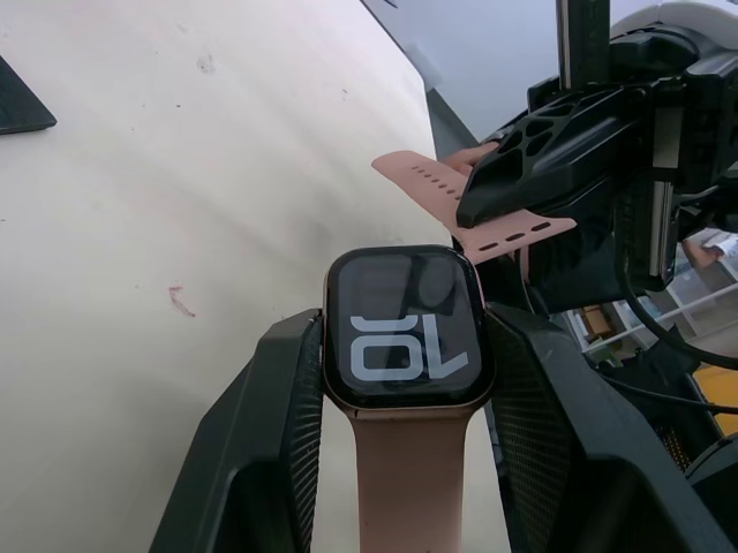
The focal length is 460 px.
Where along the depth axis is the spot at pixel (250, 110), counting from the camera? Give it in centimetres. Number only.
23.1

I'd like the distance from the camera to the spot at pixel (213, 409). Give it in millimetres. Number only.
67

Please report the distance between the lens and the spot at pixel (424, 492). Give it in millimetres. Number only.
91

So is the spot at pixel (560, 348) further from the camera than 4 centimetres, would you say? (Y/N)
Y

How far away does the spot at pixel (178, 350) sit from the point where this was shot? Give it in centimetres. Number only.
12.6

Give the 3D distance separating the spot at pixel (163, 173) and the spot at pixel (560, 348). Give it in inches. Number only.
5.6

